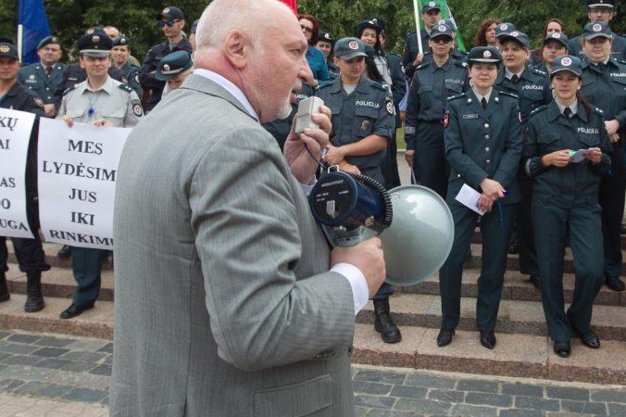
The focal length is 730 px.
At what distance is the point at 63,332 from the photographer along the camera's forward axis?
6620 mm

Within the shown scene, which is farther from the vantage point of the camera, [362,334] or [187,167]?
[362,334]

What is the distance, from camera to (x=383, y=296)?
6.06 m

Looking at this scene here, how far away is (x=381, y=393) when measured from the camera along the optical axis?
205 inches

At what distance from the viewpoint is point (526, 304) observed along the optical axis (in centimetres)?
661

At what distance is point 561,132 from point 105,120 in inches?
156

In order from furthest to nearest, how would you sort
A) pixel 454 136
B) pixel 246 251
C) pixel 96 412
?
pixel 454 136 > pixel 96 412 > pixel 246 251

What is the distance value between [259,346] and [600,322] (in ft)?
17.0

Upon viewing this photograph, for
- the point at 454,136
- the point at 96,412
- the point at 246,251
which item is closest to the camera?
the point at 246,251

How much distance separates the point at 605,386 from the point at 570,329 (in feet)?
2.19

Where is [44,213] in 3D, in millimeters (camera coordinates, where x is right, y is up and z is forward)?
(-2467, -47, 6609)

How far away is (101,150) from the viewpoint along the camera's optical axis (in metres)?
6.51

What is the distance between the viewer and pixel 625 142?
684 centimetres

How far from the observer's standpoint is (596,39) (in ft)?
21.9

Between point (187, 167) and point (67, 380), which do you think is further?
point (67, 380)

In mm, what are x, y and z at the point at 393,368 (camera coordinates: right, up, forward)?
(624, -1246, 5732)

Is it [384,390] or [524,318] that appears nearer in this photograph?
[384,390]

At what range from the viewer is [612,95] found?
261 inches

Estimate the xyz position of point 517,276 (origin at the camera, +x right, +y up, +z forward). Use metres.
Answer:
(1.97, -0.65, 7.09)

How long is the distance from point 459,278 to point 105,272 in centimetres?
399

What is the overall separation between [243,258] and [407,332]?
16.0 ft

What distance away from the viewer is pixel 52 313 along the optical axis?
22.5 feet

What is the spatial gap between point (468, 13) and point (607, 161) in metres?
12.6
